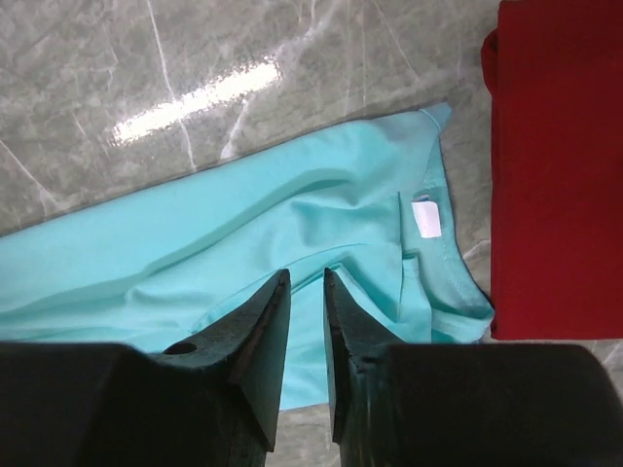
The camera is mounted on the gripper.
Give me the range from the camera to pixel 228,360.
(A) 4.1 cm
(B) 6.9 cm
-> B
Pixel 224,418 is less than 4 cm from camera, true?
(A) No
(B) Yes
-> A
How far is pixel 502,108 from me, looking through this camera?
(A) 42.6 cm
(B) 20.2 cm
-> B
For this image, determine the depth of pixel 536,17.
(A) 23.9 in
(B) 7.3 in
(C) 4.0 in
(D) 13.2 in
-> B
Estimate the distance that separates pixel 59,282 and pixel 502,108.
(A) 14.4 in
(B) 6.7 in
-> A
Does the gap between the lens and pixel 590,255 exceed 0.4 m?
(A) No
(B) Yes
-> A
